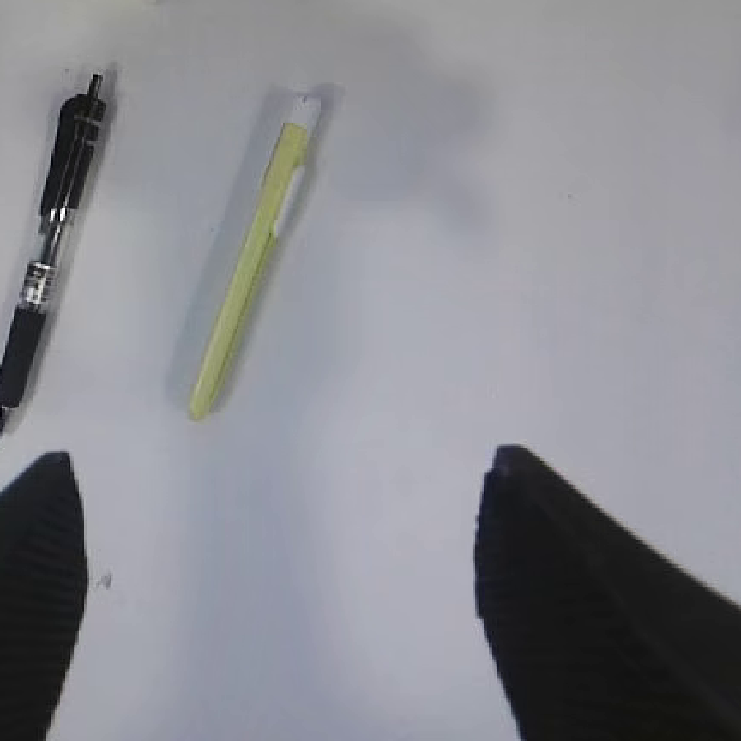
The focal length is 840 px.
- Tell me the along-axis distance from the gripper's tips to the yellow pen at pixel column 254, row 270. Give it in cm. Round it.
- Something like 19 centimeters.
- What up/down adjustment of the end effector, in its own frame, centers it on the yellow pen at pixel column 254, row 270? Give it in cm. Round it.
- The gripper should go 5 centimeters down.
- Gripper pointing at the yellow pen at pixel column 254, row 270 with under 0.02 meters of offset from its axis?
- No
